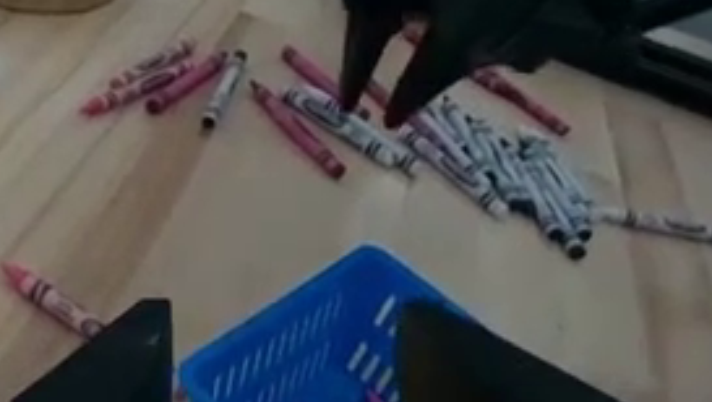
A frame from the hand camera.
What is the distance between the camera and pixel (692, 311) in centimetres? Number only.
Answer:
49.0
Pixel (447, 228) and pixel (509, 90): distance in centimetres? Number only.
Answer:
18.9
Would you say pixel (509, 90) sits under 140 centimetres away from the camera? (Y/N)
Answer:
Y
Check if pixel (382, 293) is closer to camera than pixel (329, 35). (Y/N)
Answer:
Y
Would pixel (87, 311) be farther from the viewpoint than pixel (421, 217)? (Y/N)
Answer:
N
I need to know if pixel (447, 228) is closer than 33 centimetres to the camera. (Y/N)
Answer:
N
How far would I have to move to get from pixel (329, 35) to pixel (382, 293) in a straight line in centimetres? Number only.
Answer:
32.2
